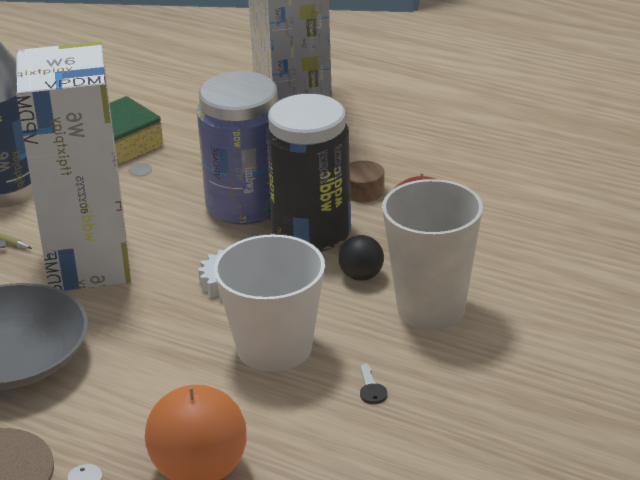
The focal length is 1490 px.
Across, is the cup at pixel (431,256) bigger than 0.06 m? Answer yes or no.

Yes.

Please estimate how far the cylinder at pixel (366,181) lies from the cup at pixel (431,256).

My estimate is 0.22 m.

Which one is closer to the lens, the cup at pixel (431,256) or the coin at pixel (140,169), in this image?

The cup, I think.

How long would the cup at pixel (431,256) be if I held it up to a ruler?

Maybe 0.12 m.

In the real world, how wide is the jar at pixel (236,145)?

Best guess: 0.06 m.

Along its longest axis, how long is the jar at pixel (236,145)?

Probably 0.14 m.

